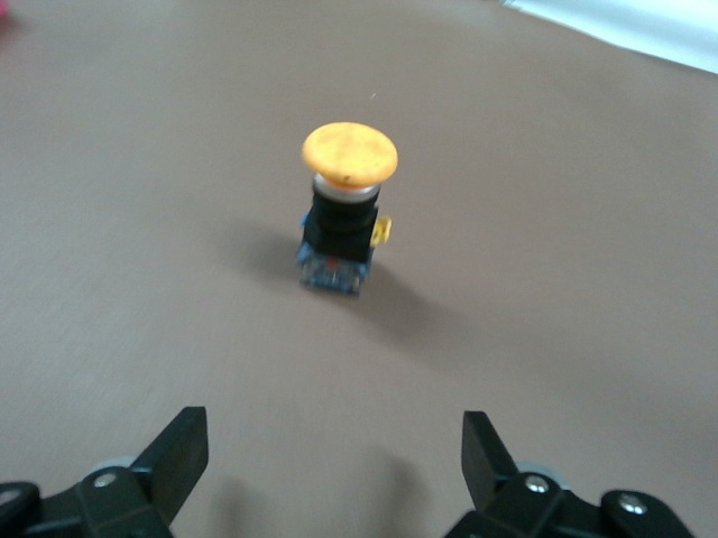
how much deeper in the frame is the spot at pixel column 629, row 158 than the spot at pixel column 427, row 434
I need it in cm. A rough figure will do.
~16 cm
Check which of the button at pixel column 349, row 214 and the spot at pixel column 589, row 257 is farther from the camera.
The spot at pixel column 589, row 257
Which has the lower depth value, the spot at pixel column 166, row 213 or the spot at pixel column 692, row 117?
The spot at pixel column 166, row 213
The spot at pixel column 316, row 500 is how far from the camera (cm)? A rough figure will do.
~16 cm
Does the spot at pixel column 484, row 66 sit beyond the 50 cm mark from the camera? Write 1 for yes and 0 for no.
0
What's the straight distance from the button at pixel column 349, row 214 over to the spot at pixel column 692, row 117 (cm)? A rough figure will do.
~39 cm
